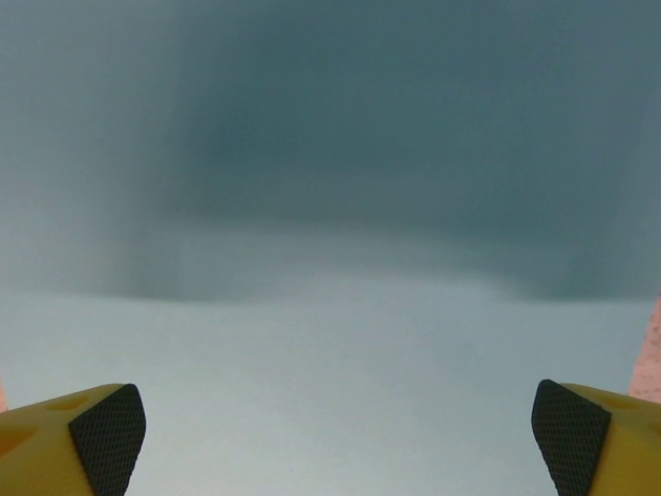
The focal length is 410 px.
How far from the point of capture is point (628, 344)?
12.1cm

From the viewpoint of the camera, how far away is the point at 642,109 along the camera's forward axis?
10.2 cm

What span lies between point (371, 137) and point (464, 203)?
3.1 cm

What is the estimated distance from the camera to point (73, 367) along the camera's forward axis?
5.03 inches

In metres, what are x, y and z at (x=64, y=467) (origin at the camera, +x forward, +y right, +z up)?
(0.068, -0.045, -0.037)

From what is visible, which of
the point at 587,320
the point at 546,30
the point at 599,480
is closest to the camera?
the point at 599,480

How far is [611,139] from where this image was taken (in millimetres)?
105

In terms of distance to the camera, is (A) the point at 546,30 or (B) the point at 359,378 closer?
(A) the point at 546,30

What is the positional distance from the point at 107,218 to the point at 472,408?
0.123m

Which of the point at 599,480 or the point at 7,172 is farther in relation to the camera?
the point at 7,172

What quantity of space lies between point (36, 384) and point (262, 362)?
0.074 meters

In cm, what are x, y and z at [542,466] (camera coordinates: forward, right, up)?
(13.5, 7.1, -7.3)

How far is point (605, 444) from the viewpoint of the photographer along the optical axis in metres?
0.070

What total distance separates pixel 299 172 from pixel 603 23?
0.268 ft

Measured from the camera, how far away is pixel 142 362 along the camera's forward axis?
0.415 feet

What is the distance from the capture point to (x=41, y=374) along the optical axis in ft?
0.422

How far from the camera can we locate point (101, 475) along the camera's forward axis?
79 millimetres
